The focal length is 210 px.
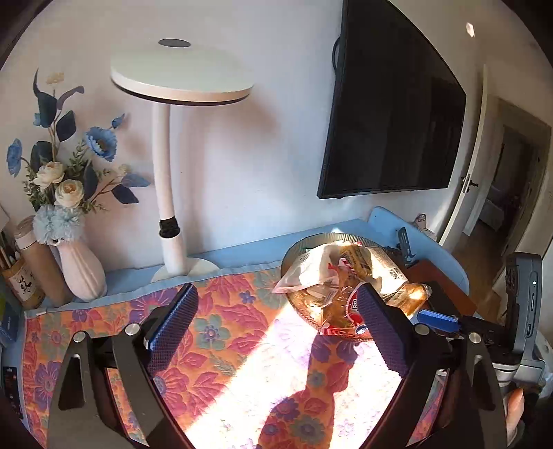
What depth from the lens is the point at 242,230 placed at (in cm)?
52.1

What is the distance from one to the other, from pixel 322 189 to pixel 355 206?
31.3 cm

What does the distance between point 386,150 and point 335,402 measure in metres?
0.549

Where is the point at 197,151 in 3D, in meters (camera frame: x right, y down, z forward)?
(-0.151, -0.145, 0.368)

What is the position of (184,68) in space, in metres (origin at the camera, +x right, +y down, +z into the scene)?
(-0.081, -0.139, 0.136)

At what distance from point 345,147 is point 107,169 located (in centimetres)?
46.5

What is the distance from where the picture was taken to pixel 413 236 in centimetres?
55.5

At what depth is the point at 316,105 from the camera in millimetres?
429

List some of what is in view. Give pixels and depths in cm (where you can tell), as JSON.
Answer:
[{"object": "white lamp", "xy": [169, 221], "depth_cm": 33.9}, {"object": "floral cloth", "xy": [221, 332], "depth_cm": 31.7}, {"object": "ribbed bowl", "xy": [304, 249]}]

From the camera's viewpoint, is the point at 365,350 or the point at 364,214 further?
the point at 364,214

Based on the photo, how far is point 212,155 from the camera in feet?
1.273

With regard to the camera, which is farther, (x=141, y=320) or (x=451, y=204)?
(x=451, y=204)

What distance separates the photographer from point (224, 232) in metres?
0.498

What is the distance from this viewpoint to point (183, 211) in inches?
16.49

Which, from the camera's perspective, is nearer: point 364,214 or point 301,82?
point 301,82

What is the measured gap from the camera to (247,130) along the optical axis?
39.3 centimetres

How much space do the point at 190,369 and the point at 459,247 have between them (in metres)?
2.717

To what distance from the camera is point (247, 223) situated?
1.698 ft
